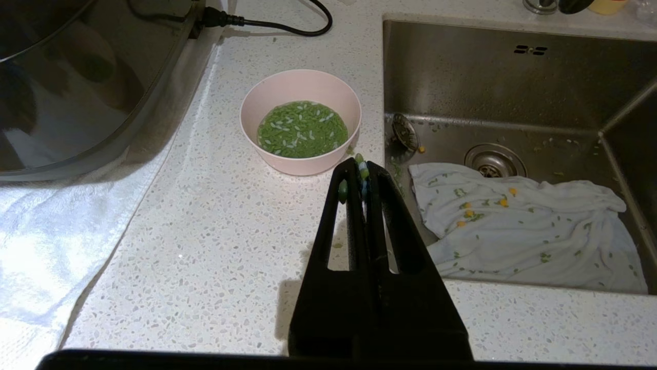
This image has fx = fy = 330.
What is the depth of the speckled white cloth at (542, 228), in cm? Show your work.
Actual size ≈ 35.9 cm
Opposite edges: (422, 218), (631, 236)
Size in pixels = √((631 − 422)² + (236 − 218)²) = 210 px
Distance from the camera = focal length × actual size ÷ size in pixels = 330 × 35.9 ÷ 210 = 56.4 cm
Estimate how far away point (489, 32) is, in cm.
52.0
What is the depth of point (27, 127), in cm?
23.3
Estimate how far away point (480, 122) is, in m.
0.66
